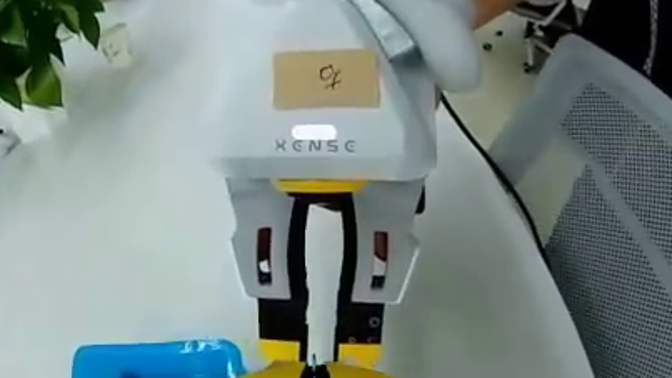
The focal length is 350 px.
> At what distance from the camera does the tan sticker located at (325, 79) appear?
7.9 centimetres.
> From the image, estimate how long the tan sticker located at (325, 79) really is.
2.5 centimetres.
